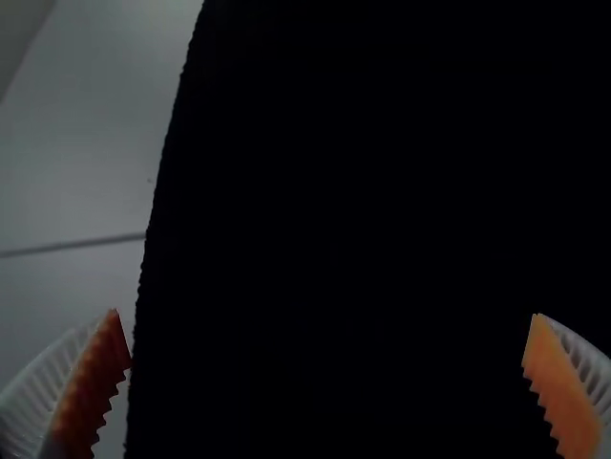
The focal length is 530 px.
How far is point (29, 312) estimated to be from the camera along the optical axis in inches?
11.74

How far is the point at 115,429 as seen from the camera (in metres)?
0.248

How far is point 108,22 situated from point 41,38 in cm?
12.0

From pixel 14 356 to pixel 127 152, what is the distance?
167mm

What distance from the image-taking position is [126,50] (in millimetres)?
416

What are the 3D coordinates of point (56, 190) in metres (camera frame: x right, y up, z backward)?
(-0.206, 0.036, -0.347)

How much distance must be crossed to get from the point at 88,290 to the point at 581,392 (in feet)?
0.935

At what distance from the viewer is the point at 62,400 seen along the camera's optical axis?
0.298ft

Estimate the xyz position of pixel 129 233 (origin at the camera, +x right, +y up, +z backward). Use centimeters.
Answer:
(-12.5, 0.3, -31.0)

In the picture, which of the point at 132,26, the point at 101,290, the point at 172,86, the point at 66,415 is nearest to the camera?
the point at 66,415

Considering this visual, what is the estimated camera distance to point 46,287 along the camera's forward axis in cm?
30.5

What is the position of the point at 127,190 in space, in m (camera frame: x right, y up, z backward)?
(-0.135, 0.032, -0.328)

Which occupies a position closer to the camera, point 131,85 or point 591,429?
point 591,429

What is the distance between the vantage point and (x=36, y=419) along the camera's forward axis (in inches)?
3.27

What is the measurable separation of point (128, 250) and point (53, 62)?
290 mm

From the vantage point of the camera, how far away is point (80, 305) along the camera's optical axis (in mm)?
292

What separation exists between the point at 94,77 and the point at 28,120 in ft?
0.263

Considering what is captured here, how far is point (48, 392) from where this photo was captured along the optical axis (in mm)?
90

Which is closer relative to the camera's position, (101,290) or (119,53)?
(101,290)

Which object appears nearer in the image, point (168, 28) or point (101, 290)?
point (101, 290)

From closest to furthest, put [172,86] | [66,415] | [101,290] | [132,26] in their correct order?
[66,415], [101,290], [172,86], [132,26]

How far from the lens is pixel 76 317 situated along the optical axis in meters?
0.288

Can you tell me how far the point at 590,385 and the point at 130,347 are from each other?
0.243 metres
